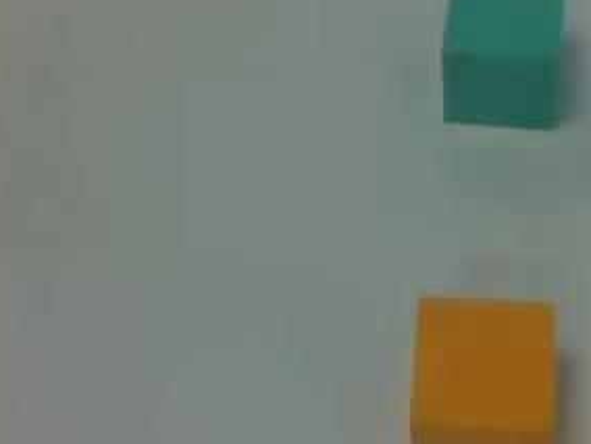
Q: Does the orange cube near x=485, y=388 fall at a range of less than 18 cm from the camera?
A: No.
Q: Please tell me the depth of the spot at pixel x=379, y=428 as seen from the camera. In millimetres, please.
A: Roughly 388 mm.
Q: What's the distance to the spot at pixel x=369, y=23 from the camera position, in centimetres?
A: Roughly 49.0 cm.
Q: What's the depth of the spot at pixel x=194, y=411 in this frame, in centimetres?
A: Roughly 39.7 cm.
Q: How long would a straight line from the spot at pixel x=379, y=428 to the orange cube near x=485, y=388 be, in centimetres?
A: Roughly 4.8 cm.
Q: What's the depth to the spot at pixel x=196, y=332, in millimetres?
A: Roughly 414 mm.
